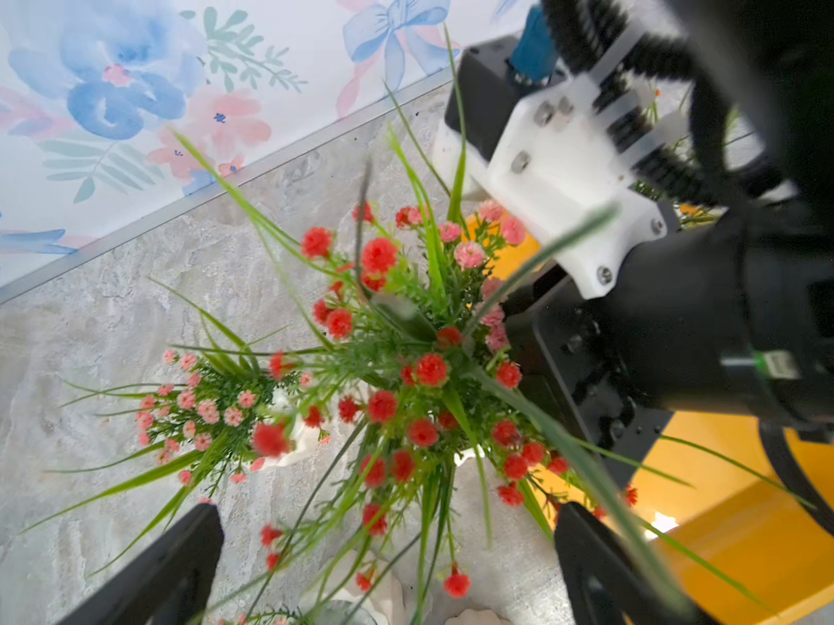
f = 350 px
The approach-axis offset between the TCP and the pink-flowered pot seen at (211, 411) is 0.101 metres.
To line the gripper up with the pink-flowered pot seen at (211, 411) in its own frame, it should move 0.106 metres to the left and 0.053 metres down.
